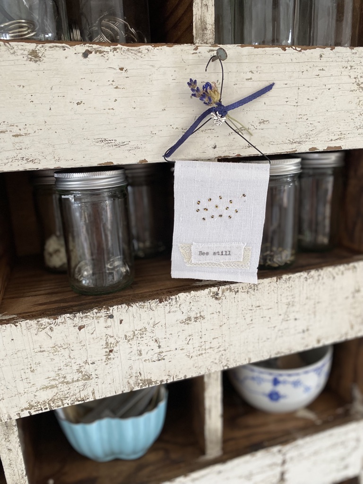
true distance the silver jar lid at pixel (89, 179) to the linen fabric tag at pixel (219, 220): 5.1in
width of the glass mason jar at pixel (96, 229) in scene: 2.5in
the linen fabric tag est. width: 3.3in
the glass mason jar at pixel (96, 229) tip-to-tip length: 5.0in
